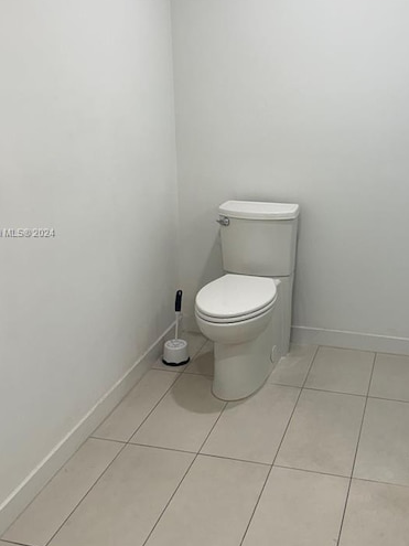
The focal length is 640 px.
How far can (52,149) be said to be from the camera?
225 centimetres

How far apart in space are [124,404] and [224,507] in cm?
82

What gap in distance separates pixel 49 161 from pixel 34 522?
3.99 ft

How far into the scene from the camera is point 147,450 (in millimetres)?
2604

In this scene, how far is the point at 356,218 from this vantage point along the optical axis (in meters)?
3.11

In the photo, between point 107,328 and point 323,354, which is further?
point 323,354

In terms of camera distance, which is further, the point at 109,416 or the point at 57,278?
the point at 109,416

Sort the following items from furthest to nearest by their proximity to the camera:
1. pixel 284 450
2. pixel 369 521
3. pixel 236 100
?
pixel 236 100, pixel 284 450, pixel 369 521

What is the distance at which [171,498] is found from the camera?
233 cm

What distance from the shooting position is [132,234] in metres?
2.91

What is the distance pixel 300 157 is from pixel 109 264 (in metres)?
1.08

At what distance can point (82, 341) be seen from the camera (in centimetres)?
258

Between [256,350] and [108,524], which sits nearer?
[108,524]

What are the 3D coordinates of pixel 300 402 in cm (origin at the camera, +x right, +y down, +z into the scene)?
(43, 58, 288)

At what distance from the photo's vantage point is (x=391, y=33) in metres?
2.78

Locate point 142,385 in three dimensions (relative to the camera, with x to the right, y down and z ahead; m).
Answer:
(-0.28, 0.52, 3.08)

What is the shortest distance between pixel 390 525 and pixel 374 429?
56cm

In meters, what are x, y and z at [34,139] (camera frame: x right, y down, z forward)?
(-0.56, -0.44, 2.15)

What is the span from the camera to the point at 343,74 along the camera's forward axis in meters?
2.90

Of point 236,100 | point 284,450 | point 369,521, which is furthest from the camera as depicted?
point 236,100

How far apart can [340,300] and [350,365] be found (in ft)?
1.11

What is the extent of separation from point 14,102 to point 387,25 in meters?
1.70

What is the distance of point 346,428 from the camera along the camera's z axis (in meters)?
2.67
